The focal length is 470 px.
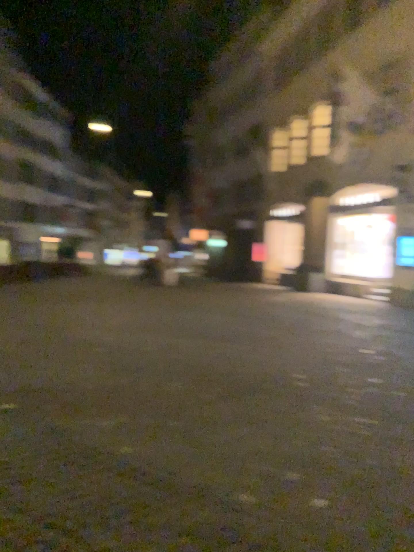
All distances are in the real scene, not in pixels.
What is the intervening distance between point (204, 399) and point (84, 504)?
1951mm

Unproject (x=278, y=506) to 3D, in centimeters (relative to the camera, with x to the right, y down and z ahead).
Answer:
(42, 139, 274)

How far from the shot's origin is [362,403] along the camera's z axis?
4488 millimetres

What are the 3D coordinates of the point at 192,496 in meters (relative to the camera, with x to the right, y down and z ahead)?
(-0.09, 1.37, 2.83)

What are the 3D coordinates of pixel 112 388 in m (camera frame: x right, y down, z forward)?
(-0.96, 1.21, 4.77)

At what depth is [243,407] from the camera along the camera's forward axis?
14.2 feet

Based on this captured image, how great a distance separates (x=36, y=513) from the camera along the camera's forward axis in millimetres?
2639

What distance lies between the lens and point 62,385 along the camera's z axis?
15.8 feet

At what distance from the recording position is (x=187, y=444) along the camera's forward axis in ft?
11.6

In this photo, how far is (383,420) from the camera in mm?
4066

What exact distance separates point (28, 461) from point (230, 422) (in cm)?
162

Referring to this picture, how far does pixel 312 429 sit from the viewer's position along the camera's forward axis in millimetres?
3865

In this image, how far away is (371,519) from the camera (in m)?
2.64

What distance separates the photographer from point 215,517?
262 centimetres
